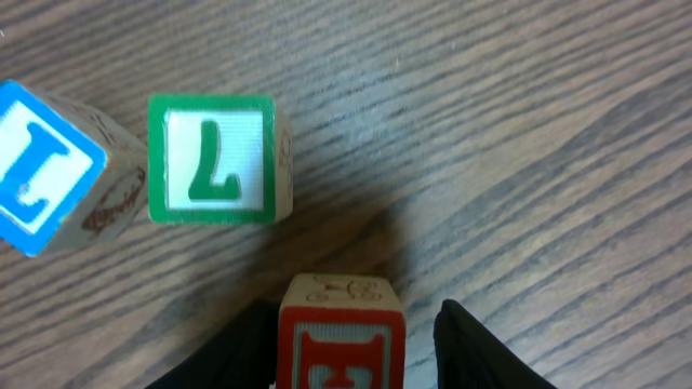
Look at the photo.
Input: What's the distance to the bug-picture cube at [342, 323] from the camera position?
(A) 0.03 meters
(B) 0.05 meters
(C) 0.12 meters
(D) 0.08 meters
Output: D
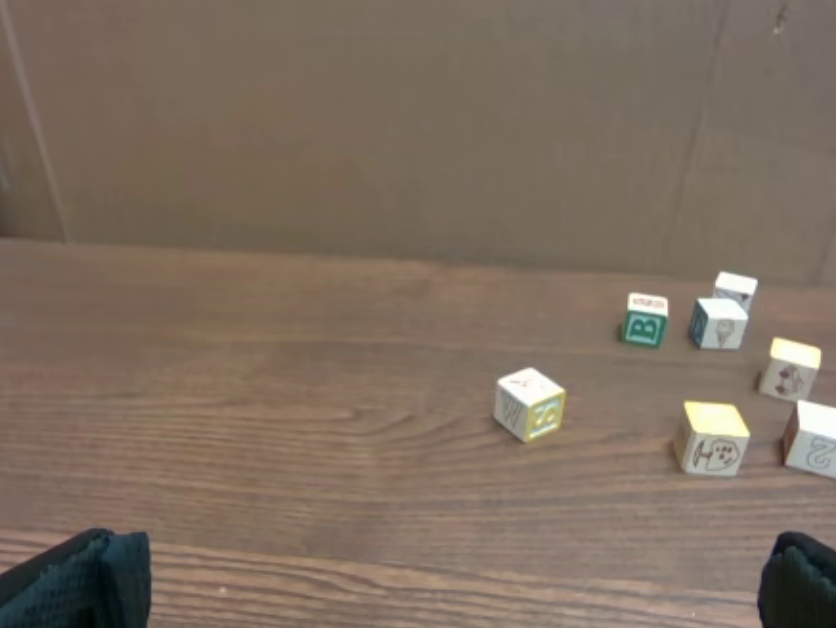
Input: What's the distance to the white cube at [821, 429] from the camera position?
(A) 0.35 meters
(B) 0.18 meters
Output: A
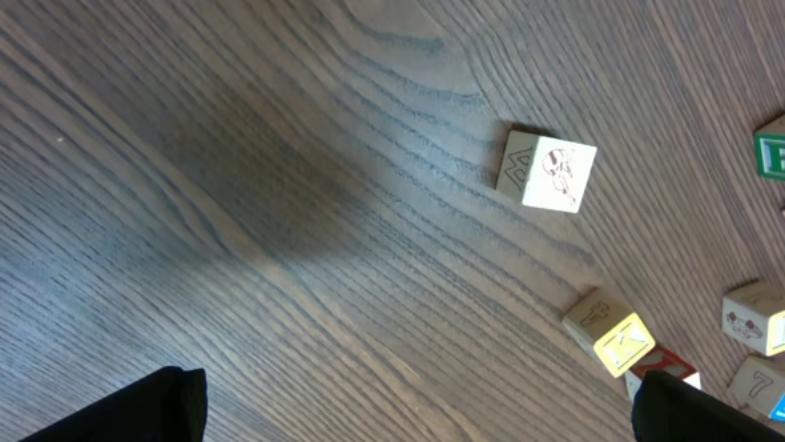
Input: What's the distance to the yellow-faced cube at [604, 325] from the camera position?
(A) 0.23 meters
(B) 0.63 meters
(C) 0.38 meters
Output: A
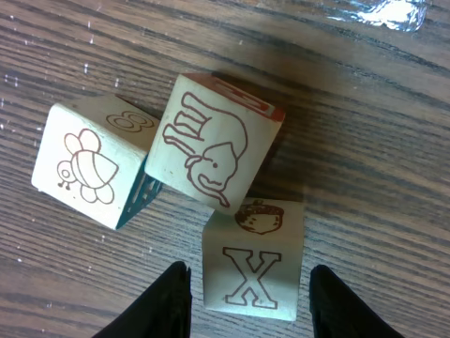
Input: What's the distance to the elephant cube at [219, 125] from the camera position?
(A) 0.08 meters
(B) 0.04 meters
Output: A
